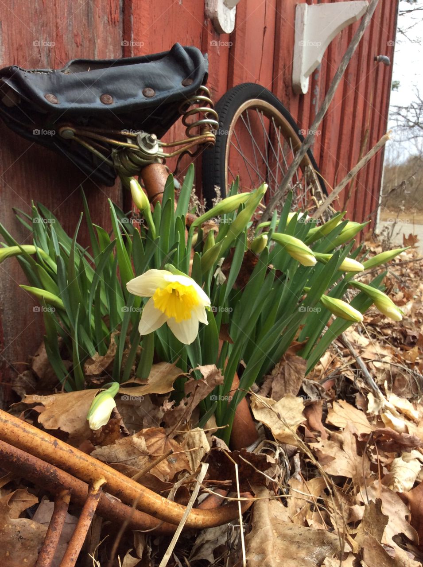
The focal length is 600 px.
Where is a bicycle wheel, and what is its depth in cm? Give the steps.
Position in the image: (258, 149)
Opposite edges: (217, 103), (311, 207)
Size in the image = √((311 - 217)² + (207 - 103)²) = 140 px
True size ≈ 54.7 cm
Distance = focal length · true size / size in the image = 600 · 54.7 / 140 = 234.4 cm
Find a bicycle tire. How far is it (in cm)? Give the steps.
Position in the image: (225, 135)
Opposite edges: (202, 190), (279, 101)
Size in the image = √((279 - 202)² + (190 - 101)²) = 118 px
True size ≈ 38.1 cm
Distance = focal length · true size / size in the image = 600 · 38.1 / 118 = 193.7 cm
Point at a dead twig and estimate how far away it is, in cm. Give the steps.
Position in the image: (351, 176)
Opposite edges: (312, 218), (390, 131)
Size in the image = √((390 - 312)² + (218 - 131)²) = 117 px
True size ≈ 30.5 cm
Distance = focal length · true size / size in the image = 600 · 30.5 / 117 = 156.4 cm
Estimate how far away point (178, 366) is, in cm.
110.9
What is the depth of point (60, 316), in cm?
112.5
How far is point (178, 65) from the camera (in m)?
1.339
